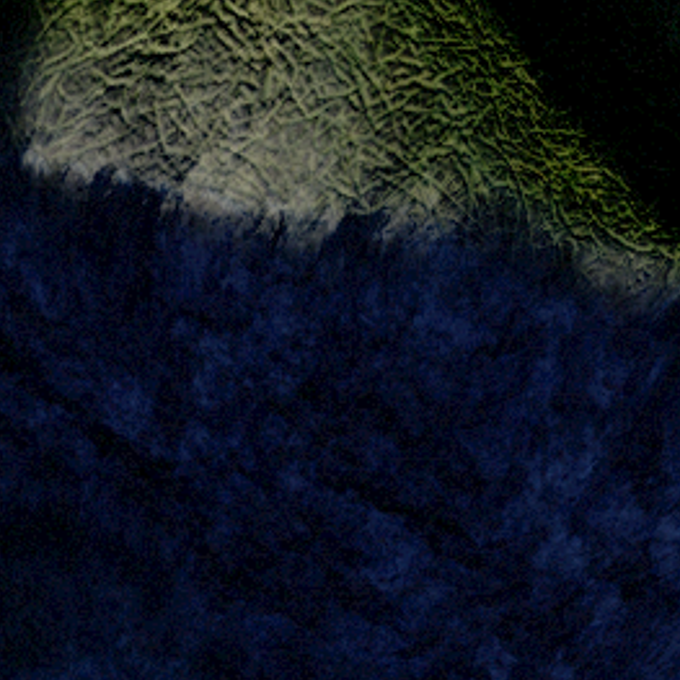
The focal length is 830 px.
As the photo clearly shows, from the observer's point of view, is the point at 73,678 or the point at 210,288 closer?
the point at 210,288

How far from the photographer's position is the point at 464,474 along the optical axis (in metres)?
2.90

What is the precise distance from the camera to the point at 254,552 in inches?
121

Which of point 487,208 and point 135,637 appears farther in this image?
point 135,637

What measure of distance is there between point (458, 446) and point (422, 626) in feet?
2.74

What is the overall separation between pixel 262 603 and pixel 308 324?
118 centimetres

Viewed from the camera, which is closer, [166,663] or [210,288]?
[210,288]

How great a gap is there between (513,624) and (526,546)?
388mm

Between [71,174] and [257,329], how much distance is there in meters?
0.73

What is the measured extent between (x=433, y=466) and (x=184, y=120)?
1.37 metres

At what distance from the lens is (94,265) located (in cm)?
284

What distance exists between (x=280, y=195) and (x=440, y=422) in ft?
2.96

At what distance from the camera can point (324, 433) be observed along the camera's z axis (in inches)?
112

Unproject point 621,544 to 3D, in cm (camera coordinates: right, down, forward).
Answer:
(112, 81, 312)

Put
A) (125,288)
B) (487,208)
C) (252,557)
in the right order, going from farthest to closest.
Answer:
(252,557) > (125,288) > (487,208)

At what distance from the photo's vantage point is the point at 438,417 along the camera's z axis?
9.25 feet

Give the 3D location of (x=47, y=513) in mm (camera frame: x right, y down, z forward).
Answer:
(-1124, 683, 3238)

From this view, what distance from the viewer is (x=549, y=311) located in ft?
8.82

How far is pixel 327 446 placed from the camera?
9.36 ft

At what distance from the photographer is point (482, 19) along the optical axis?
9.27 ft

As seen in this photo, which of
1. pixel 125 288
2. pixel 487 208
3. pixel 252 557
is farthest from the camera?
pixel 252 557

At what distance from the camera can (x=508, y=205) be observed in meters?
2.62

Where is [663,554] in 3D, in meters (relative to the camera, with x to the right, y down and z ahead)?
(1.34, 0.89, 3.24)
